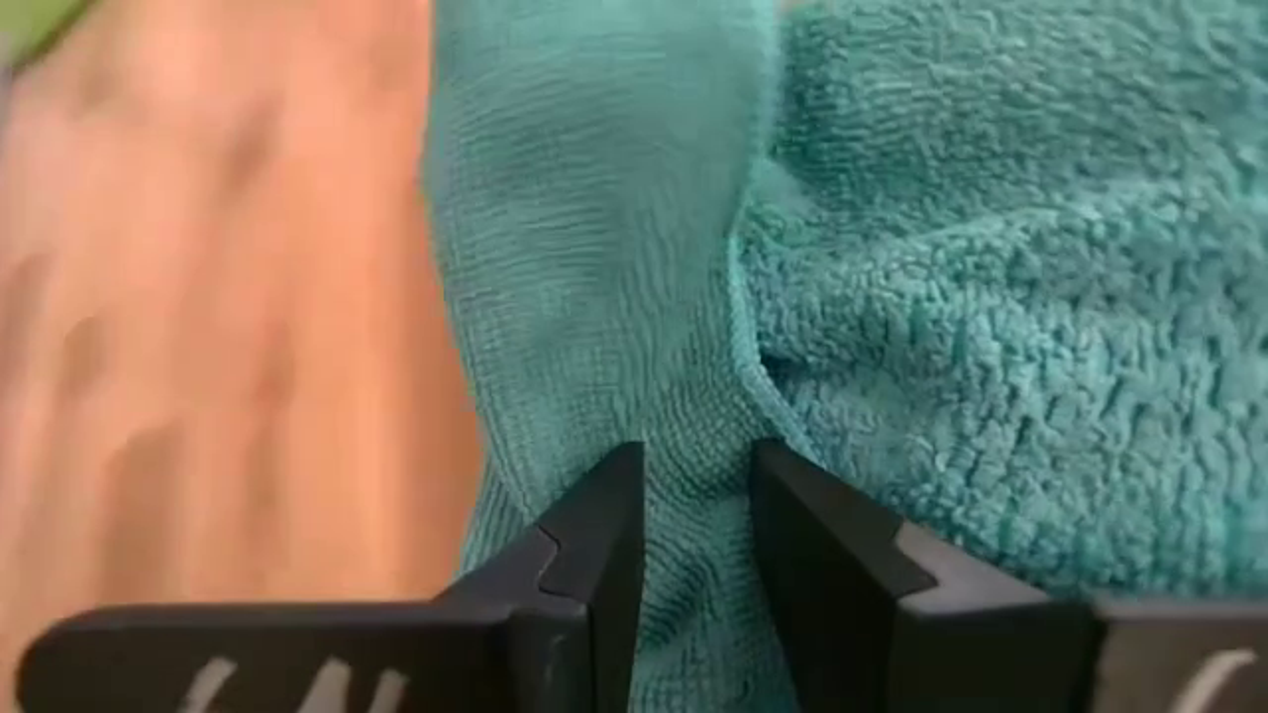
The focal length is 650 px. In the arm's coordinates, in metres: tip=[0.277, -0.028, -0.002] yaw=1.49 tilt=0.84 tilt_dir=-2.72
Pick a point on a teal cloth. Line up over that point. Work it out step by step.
Teal cloth: at (864, 226)
Going straight down, the gripper lands at: (700, 469)
Gap right in the image ≈ 0.031 m
Gap up in the image ≈ 0.039 m
Image right, in the arm's axes = (cos(yaw), sin(yaw)) = (cos(1.49), sin(1.49)) = (0.081, 0.997)
Image up, in the arm's axes = (-sin(yaw), cos(yaw)) = (-0.997, 0.081)
Move = gap right × image right + gap up × image up = 0.031 × (0.081, 0.997) + 0.039 × (-0.997, 0.081) = (-0.036, 0.034) m
Target = tip + move = (0.277, -0.028) + (-0.036, 0.034) = (0.241, 0.006) m
Length of the move = √((-0.036)² + 0.034²) = 0.050 m
Already lined up (within 0.02 m)? 0.050 ≥ 0.02, so no
